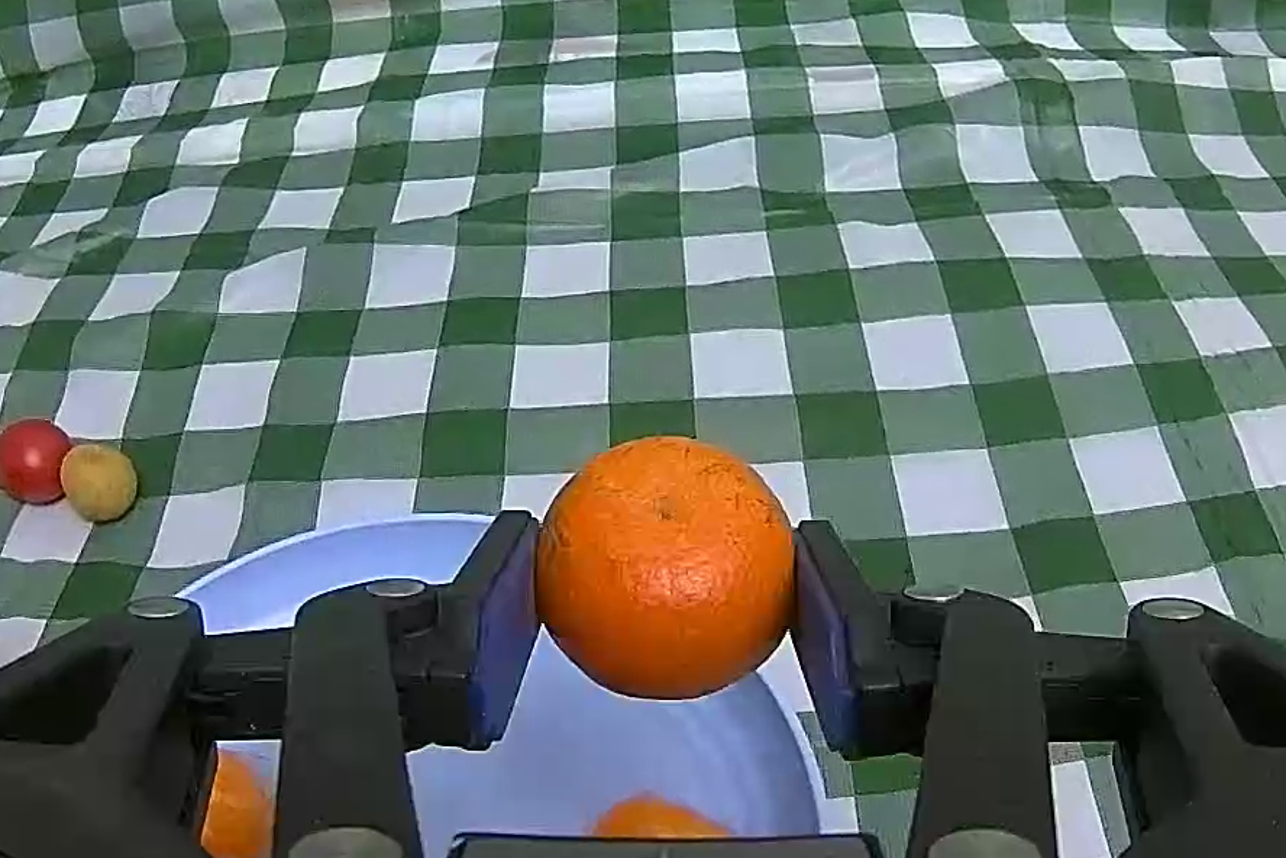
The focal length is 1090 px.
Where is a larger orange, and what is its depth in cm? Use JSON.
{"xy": [663, 568], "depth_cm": 11.9}
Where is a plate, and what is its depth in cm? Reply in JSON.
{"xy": [575, 751], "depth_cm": 25.9}
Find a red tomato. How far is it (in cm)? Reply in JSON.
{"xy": [28, 451], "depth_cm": 33.1}
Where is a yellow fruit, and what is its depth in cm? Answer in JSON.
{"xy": [100, 483], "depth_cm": 32.7}
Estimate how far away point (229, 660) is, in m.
0.086
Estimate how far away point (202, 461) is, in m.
0.350
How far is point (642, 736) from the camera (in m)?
0.260
